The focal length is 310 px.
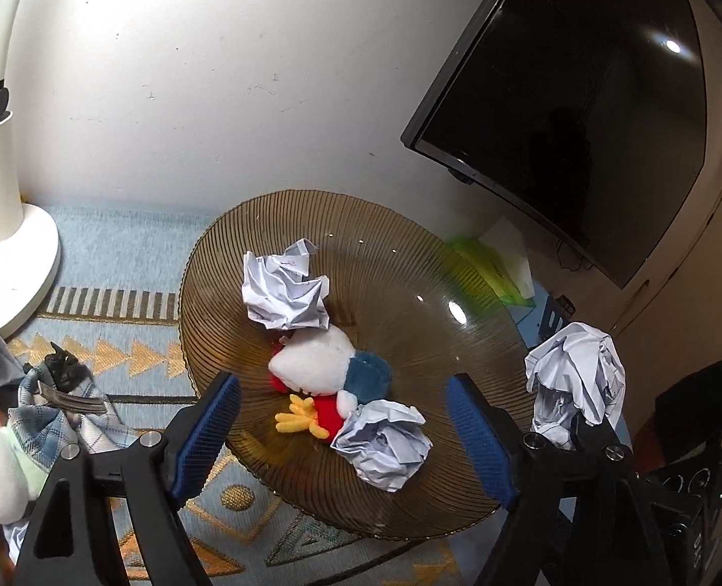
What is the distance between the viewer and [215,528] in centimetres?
13.6

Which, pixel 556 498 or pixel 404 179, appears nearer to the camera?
pixel 556 498

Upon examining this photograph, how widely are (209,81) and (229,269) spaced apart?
19.4cm

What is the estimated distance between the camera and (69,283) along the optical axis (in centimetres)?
19.1

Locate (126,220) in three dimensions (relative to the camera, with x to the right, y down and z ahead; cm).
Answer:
(-26.5, -8.4, 27.7)

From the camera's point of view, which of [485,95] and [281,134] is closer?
[485,95]

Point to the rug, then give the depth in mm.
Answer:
[131,258], 250 mm

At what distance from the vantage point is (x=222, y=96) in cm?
24.6

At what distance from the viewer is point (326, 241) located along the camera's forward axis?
0.314m

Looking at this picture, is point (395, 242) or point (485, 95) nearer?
point (485, 95)

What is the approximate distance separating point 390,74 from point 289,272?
23.8 cm

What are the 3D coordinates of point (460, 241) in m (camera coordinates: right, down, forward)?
(0.165, -0.084, 0.498)

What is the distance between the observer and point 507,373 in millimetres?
284

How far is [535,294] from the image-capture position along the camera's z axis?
0.465 m

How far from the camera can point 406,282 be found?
344 millimetres

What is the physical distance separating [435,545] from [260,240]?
0.310 m

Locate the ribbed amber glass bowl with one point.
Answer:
(395, 279)

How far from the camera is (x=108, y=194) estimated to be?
0.265m

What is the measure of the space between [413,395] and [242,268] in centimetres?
19.4

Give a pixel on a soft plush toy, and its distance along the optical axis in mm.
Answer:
(329, 375), 225 mm
